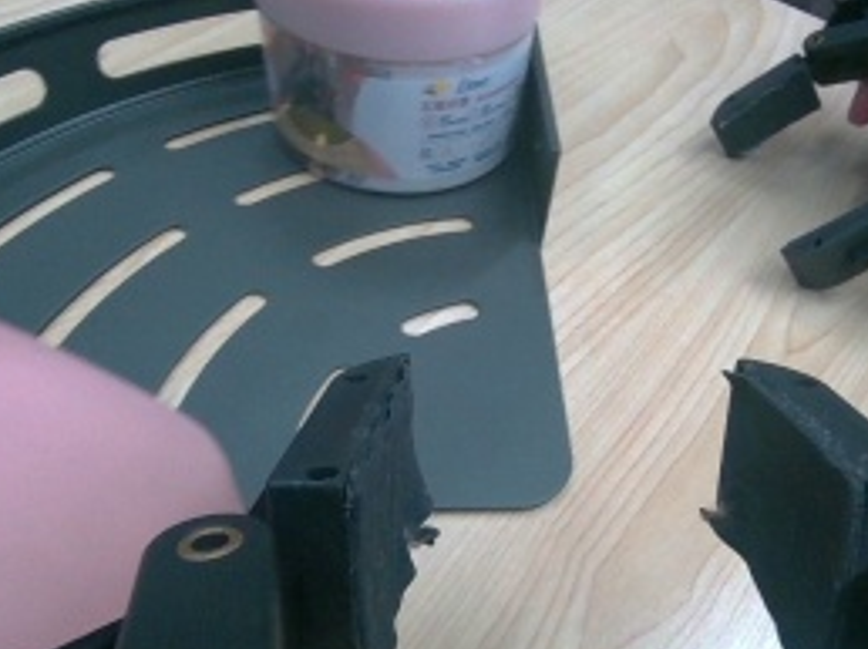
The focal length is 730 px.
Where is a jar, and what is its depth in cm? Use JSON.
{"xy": [398, 65], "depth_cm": 21.8}
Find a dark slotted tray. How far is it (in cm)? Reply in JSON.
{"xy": [287, 317], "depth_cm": 22.1}
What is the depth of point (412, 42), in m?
0.213
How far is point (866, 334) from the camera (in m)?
0.251
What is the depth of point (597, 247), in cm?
26.0
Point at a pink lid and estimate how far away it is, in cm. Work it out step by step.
Position in the image: (452, 28)
Edge pixels: (277, 25), (533, 25)
Size in the image = 533 - 277 = 256 px
True size ~ 7.9 cm
Distance = focal length * true size / size in the image = 730 * 7.9 / 256 = 22.5 cm
